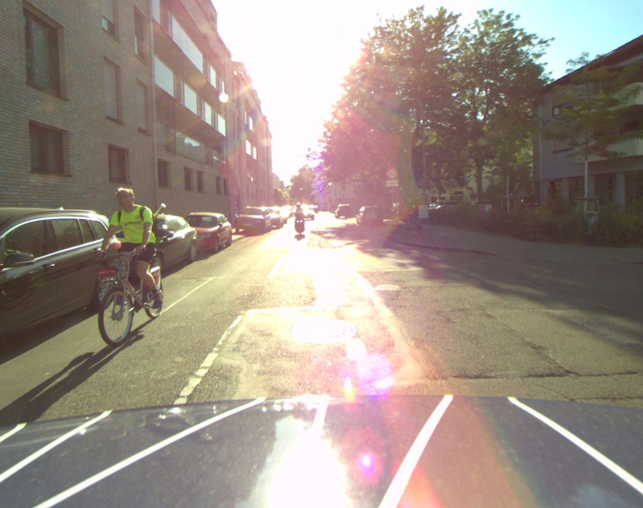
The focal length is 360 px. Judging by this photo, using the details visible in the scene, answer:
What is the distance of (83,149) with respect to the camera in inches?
419

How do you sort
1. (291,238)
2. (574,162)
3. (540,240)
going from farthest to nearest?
(574,162) > (291,238) > (540,240)

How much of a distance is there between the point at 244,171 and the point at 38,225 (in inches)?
1178

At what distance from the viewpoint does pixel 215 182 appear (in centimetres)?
2431

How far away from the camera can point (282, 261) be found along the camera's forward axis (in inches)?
441

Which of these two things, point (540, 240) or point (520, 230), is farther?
point (520, 230)

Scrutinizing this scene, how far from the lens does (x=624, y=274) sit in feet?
24.1

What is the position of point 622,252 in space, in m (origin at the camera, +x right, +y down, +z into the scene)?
(7.86, -0.06, 9.49)

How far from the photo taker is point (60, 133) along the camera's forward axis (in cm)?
970

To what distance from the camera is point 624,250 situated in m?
9.86

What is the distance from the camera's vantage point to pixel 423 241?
45.1 feet

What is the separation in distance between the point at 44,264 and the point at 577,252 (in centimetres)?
1178

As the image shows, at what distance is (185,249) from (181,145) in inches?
415

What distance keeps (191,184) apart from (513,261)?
55.2 ft

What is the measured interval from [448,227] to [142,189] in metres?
14.3

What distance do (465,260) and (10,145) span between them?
1116cm

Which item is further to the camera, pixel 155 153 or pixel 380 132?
pixel 380 132

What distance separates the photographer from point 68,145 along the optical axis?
9.96 metres

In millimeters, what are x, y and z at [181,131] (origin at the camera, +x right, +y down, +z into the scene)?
(-9294, -8113, 23444)

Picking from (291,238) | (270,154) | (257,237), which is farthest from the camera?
(270,154)

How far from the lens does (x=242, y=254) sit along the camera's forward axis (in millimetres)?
13405

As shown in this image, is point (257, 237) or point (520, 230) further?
point (257, 237)

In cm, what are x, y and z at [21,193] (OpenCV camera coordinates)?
(-704, -143, 849)
